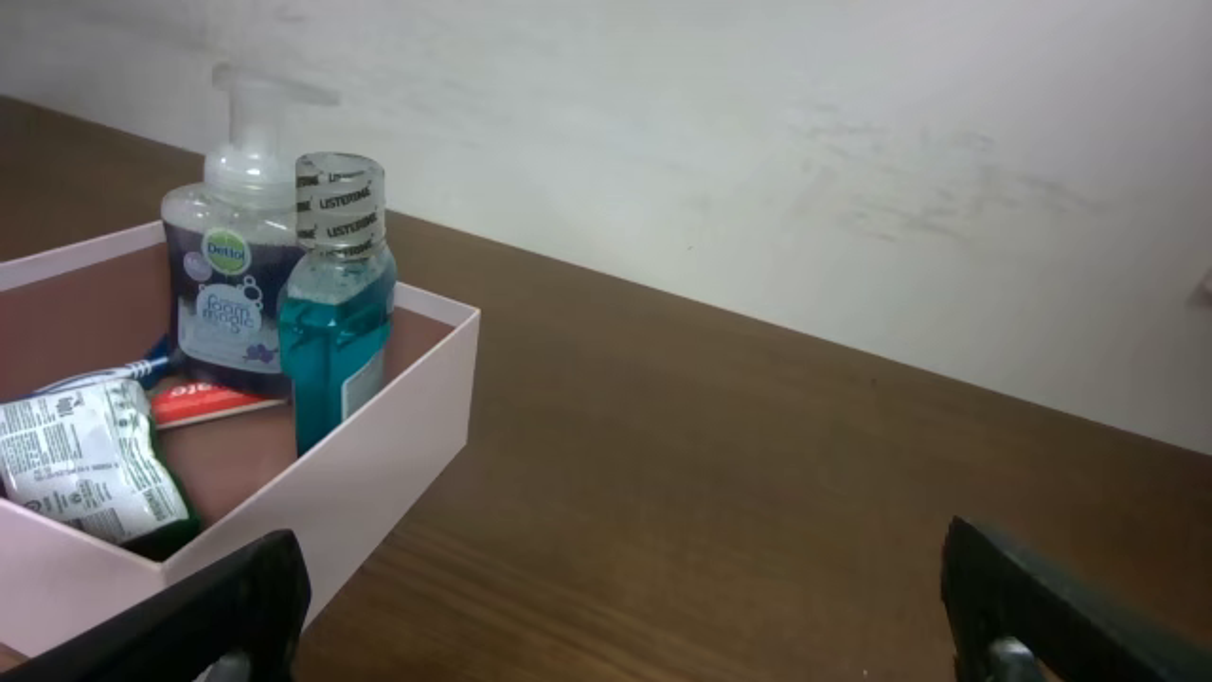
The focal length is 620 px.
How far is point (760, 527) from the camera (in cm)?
36.0
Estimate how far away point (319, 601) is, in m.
0.256
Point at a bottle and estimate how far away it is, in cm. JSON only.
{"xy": [338, 305], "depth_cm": 23.1}
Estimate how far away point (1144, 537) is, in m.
0.428
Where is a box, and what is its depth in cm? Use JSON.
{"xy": [86, 296], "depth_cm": 31.4}
